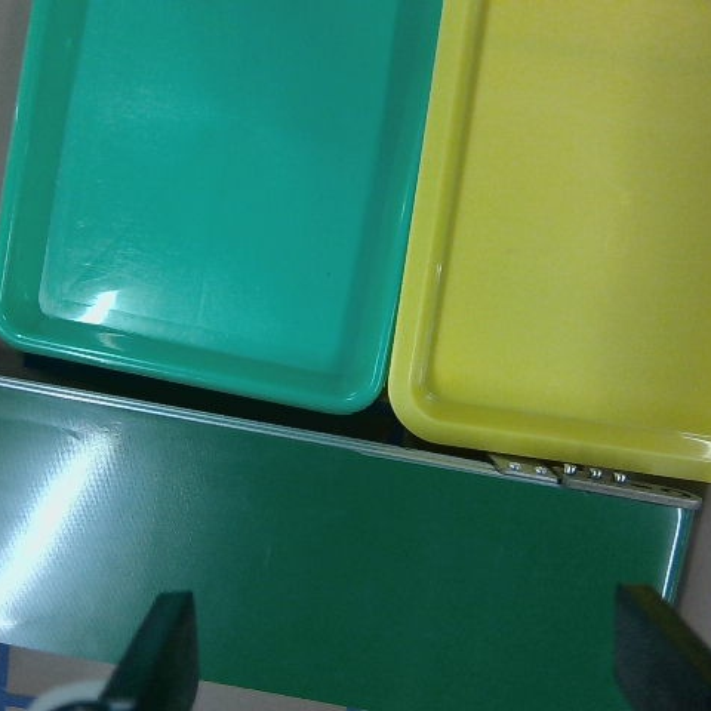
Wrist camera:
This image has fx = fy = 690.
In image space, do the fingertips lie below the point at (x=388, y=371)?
yes

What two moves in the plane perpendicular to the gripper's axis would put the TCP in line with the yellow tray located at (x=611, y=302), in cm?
right: 15.3 centimetres, then up: 6.0 centimetres

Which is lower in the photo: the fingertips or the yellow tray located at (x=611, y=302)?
the fingertips

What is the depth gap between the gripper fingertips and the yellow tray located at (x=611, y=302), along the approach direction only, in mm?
286 millimetres

